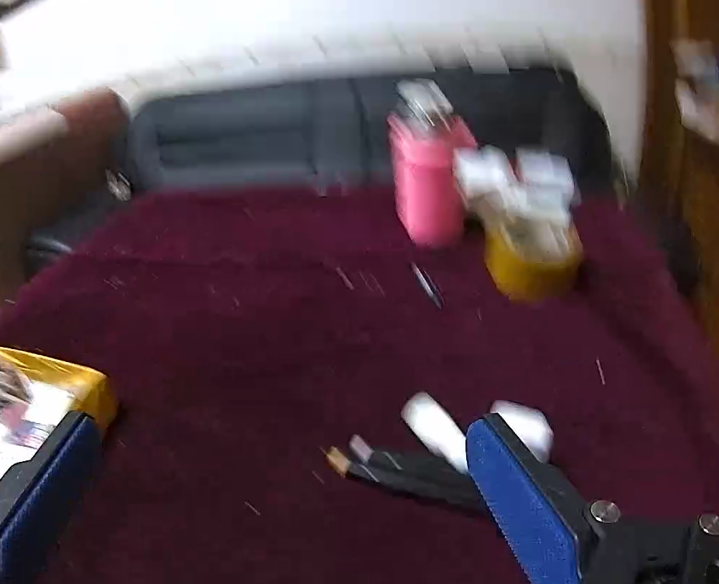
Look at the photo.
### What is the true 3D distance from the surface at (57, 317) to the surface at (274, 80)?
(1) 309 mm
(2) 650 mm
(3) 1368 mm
3

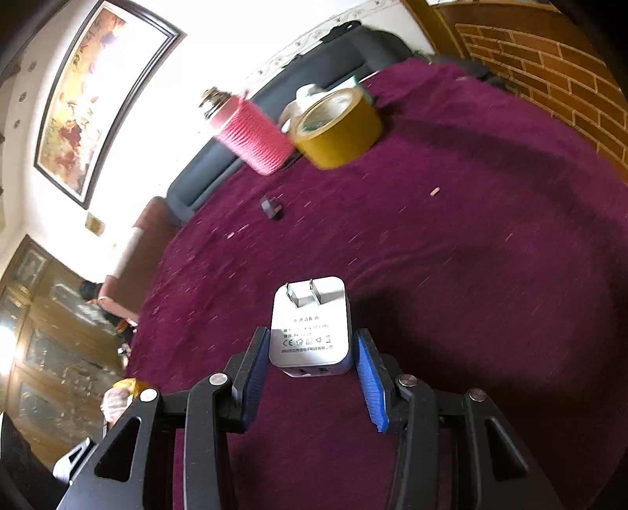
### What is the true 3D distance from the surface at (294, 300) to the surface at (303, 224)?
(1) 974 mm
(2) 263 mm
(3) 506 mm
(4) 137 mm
4

